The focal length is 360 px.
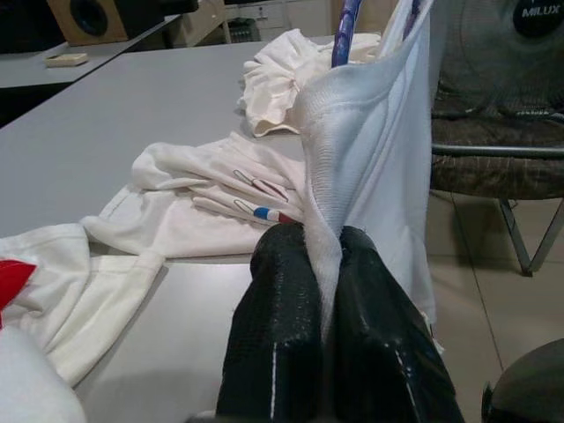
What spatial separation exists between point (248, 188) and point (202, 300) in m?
0.13

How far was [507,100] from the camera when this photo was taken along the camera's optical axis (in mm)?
1013

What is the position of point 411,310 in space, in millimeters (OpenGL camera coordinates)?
(22, -17, -61)

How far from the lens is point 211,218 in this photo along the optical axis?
14.59 inches

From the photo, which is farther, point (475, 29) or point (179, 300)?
point (475, 29)

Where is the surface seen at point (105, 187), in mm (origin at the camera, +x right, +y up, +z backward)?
(-233, 33, -460)

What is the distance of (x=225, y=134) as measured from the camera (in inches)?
21.11

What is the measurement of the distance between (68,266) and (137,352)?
118 millimetres

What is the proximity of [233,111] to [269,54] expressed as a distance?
20.0 centimetres

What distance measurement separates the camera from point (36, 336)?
26.6cm

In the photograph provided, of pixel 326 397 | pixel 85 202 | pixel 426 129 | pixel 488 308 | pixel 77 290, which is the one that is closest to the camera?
pixel 326 397

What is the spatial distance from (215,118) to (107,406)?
0.45m

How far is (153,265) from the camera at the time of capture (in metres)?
0.32

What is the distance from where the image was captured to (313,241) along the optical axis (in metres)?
0.07

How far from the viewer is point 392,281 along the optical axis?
65 millimetres

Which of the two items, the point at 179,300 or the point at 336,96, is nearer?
the point at 336,96

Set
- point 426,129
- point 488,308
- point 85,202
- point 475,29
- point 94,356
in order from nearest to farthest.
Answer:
1. point 426,129
2. point 94,356
3. point 85,202
4. point 475,29
5. point 488,308

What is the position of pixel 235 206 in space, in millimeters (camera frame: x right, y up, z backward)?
(-50, 6, -364)

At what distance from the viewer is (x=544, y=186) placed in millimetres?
901

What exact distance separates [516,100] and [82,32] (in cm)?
132.9

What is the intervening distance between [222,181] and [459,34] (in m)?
0.77

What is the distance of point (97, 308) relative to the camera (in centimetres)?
28.9

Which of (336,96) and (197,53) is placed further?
(197,53)
